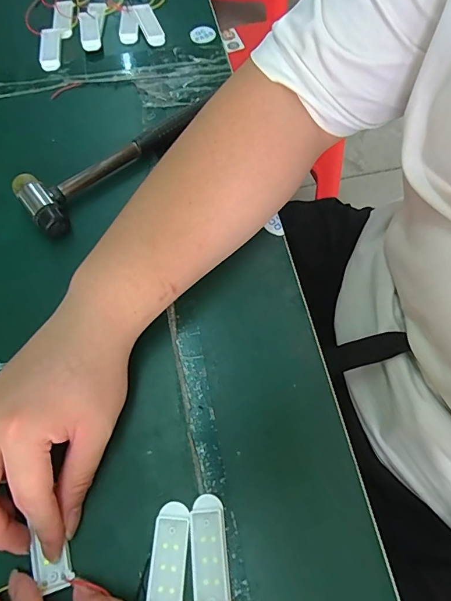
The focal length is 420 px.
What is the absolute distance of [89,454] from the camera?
0.252m

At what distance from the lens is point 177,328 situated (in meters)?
0.310

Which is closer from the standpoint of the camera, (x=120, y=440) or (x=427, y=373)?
(x=120, y=440)

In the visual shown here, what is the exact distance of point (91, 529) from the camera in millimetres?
258

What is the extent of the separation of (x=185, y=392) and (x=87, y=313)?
3.39 inches

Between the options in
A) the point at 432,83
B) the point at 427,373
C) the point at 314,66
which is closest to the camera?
the point at 432,83

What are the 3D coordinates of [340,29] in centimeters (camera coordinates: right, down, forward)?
(7.6, -18.0, 26.8)

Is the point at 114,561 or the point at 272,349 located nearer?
the point at 114,561

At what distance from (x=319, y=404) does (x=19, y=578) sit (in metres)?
0.202

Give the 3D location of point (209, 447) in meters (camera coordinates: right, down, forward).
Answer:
(-0.011, 0.093, 0.277)

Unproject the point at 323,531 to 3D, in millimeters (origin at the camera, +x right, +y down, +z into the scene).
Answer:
(58, 137, 263)

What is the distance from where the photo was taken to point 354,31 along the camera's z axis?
0.265m

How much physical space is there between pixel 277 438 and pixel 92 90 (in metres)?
0.369

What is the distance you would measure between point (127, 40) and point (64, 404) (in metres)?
0.392

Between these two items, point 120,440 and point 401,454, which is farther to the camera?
point 401,454

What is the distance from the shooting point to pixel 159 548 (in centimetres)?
25.2

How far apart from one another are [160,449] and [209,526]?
53 mm

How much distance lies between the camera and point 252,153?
0.286 m

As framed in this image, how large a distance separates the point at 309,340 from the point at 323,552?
12.8 cm

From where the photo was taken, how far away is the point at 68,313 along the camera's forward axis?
266mm

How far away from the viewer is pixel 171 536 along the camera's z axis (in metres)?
0.254

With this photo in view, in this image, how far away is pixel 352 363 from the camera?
0.359m

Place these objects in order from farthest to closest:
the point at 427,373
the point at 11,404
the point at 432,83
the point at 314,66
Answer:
the point at 427,373
the point at 314,66
the point at 432,83
the point at 11,404
